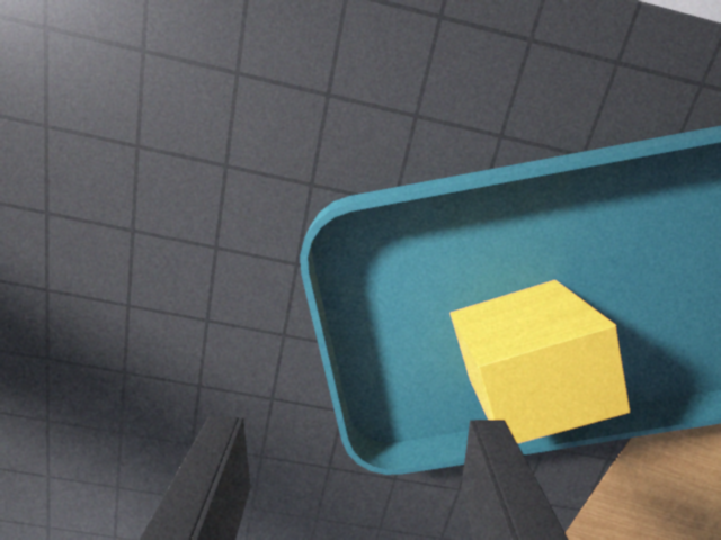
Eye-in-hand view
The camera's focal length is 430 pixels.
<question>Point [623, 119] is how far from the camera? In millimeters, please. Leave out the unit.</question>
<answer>222</answer>
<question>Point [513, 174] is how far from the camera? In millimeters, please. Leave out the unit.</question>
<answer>203</answer>
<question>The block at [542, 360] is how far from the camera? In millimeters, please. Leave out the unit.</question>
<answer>193</answer>
